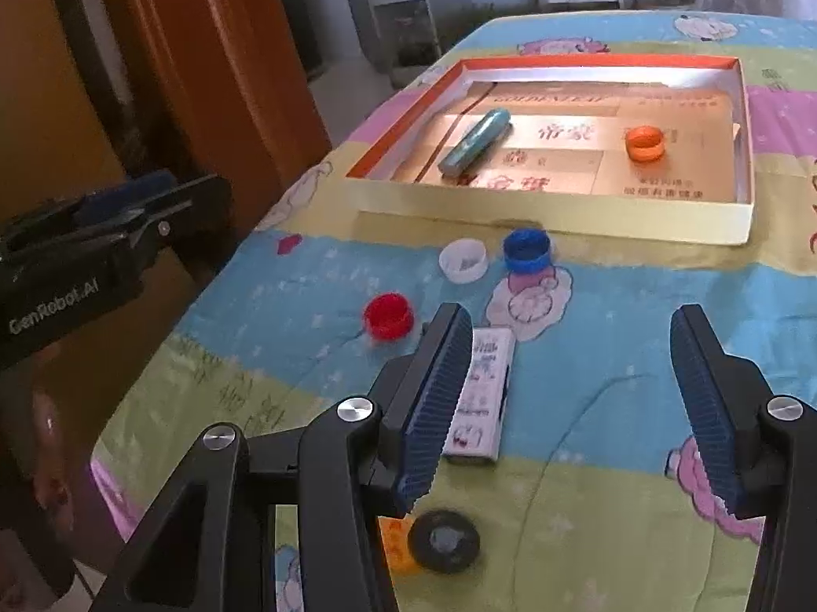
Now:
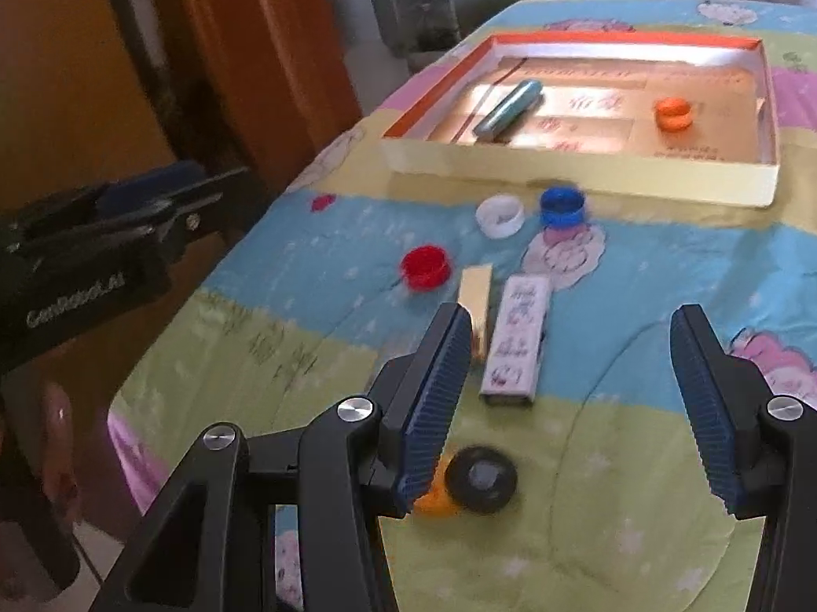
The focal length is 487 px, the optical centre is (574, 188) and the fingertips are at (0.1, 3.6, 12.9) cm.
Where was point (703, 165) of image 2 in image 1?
[674, 202]
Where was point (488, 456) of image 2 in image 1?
[449, 520]
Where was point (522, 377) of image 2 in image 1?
[483, 437]
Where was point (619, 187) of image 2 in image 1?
[587, 227]
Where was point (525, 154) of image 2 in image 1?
[489, 193]
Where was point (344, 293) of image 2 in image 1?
[310, 342]
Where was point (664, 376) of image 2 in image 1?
[629, 434]
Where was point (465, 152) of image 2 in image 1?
[428, 192]
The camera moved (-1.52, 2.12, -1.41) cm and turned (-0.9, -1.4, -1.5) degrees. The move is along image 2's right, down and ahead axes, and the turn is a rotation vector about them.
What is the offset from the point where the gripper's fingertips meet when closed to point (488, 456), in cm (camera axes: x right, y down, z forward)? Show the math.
In image 1: (449, 520)
Lens distortion: too large to triangulate
Depth ≈ 17.9 cm
Right of the camera ≈ -3.6 cm
Down from the camera ≈ 11.2 cm
Offset = (right, down, depth) - fingertips = (-3.6, 11.2, 17.9) - (0.1, 3.6, 12.9) = (-3.7, 7.6, 5.0) cm
Between the fingers? no
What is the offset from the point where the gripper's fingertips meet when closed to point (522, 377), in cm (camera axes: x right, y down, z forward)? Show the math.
In image 1: (483, 437)
Lens distortion: too large to triangulate
Depth ≈ 21.4 cm
Right of the camera ≈ -2.4 cm
Down from the camera ≈ 8.8 cm
Offset = (right, down, depth) - fingertips = (-2.4, 8.8, 21.4) - (0.1, 3.6, 12.9) = (-2.5, 5.2, 8.5) cm
Between the fingers? no
